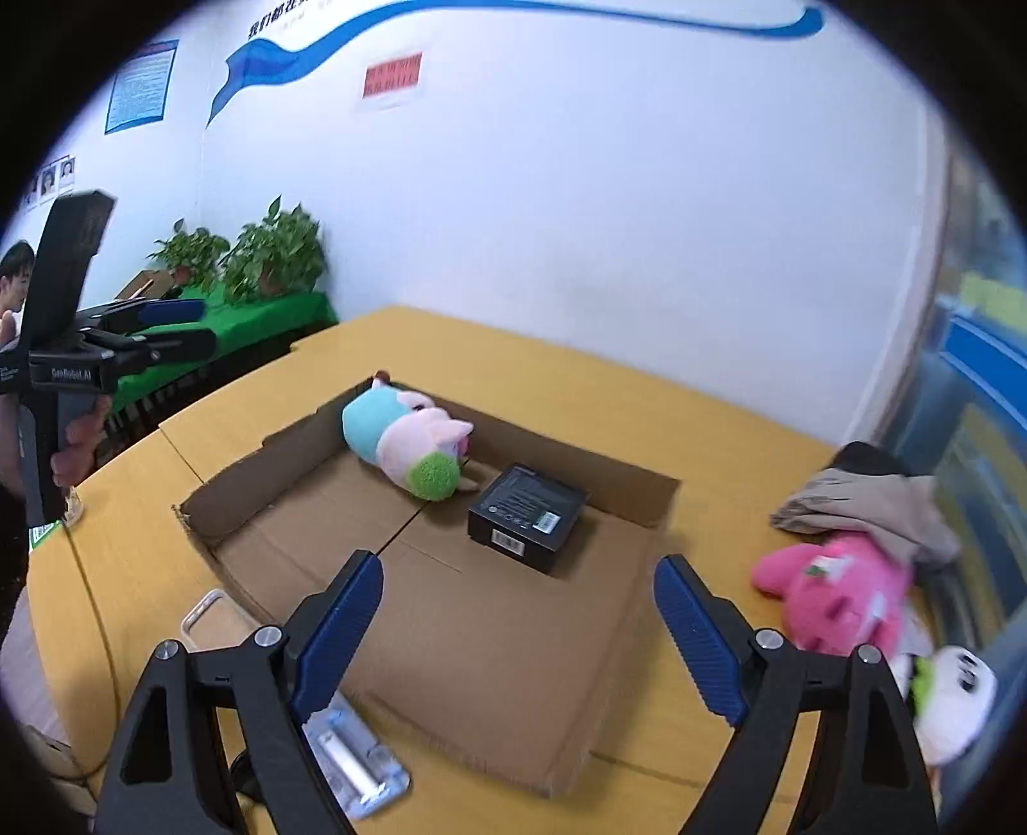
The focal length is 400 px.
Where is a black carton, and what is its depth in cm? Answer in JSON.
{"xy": [527, 517], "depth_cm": 41.7}
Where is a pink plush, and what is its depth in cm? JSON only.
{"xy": [841, 594], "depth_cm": 28.1}
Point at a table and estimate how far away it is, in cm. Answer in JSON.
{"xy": [578, 385], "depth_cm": 80.2}
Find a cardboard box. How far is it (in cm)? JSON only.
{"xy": [443, 649], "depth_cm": 33.0}
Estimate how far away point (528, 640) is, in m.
0.347
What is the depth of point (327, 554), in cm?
39.5
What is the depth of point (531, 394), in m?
0.753
